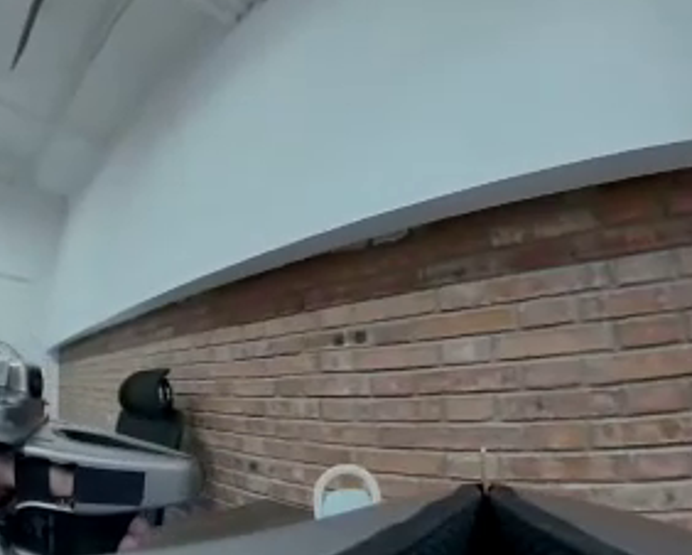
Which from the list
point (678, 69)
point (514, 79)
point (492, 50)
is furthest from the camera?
point (492, 50)

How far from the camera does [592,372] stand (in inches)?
20.60

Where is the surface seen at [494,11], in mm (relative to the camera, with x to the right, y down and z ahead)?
(278, -605, 692)

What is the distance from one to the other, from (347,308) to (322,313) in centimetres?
8.8

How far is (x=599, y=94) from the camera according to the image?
49.2 cm

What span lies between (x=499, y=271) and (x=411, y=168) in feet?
0.900

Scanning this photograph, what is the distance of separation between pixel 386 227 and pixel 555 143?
400 millimetres

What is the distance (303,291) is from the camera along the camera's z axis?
1090mm

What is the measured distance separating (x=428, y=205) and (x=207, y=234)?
0.836 metres

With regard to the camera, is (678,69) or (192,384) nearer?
(678,69)

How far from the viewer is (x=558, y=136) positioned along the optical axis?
1.740 feet

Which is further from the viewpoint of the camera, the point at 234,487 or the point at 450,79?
the point at 234,487

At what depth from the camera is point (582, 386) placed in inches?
20.86

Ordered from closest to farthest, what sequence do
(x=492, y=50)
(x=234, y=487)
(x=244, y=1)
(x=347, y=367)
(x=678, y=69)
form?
(x=678, y=69) < (x=492, y=50) < (x=347, y=367) < (x=234, y=487) < (x=244, y=1)

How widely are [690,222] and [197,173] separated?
1.560 metres

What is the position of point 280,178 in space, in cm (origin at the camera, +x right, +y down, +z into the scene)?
(-18.1, -26.5, 104.9)

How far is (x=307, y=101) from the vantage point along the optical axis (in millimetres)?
1065

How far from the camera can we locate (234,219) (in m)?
1.176

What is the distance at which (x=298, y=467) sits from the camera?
3.210 ft

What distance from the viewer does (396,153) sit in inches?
30.45

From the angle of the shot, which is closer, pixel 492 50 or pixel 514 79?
pixel 514 79

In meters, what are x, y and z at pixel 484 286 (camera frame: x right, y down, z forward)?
(0.272, 0.016, 0.708)

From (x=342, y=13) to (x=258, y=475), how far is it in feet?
4.680
